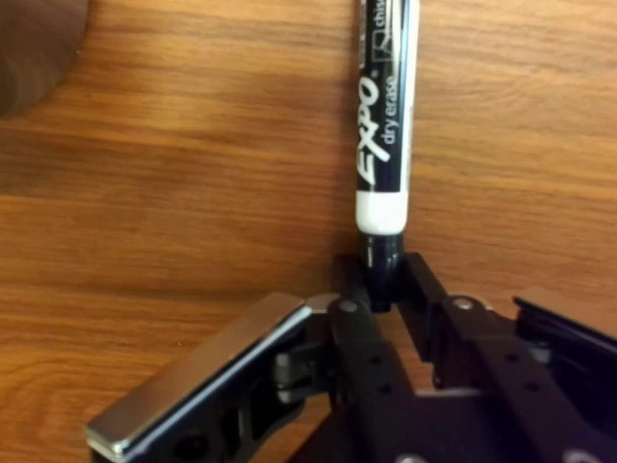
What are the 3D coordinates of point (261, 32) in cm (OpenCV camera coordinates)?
(-1.6, -6.9, 16.3)

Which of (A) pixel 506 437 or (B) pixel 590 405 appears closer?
(A) pixel 506 437

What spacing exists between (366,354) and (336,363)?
0.039ft

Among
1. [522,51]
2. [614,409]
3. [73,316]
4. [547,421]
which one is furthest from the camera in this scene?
[73,316]

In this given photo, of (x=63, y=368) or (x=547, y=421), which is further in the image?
(x=63, y=368)

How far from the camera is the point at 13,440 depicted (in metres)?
0.200

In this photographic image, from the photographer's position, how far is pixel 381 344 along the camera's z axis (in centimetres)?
10.6

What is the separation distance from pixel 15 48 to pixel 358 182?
0.352ft

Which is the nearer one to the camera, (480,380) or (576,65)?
(480,380)

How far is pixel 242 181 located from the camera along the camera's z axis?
0.175 m

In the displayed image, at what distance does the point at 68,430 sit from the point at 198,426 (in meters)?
0.146

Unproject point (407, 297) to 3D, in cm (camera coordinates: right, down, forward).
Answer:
(2.9, 1.9, 13.9)

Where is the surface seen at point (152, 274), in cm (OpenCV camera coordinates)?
(-6.1, 1.7, 18.3)

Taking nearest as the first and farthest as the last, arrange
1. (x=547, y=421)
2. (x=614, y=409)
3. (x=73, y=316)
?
(x=547, y=421) < (x=614, y=409) < (x=73, y=316)

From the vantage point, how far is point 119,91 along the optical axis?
0.167 metres

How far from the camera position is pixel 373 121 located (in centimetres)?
15.2

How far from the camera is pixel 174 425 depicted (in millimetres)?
86

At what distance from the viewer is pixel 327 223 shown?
179mm

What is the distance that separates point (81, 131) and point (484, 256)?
0.157m

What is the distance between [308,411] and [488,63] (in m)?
0.131

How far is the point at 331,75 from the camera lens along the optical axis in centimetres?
16.6

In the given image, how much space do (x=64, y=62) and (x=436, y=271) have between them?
0.153 meters

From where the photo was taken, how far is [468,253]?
0.182 m
